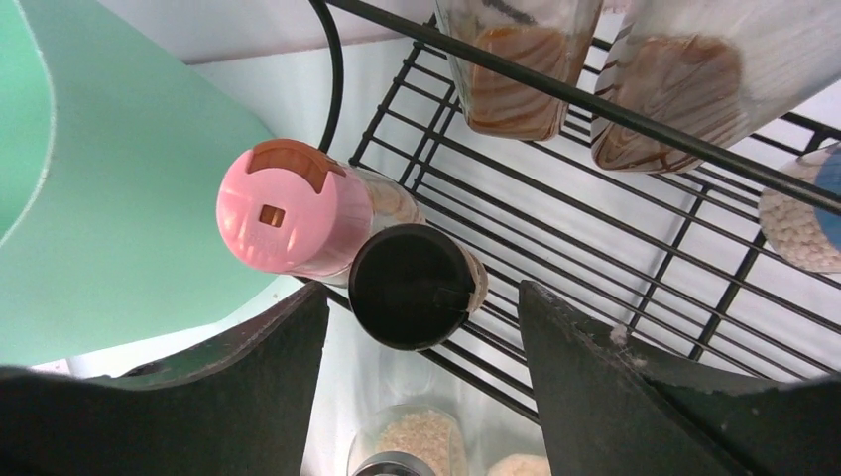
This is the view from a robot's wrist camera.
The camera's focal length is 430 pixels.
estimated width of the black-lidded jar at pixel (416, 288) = 4.0 cm.
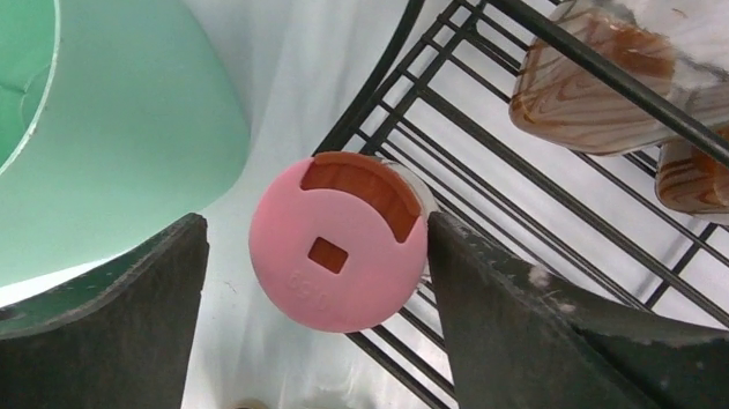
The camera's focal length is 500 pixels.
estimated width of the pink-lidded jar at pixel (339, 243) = 4.6 cm.
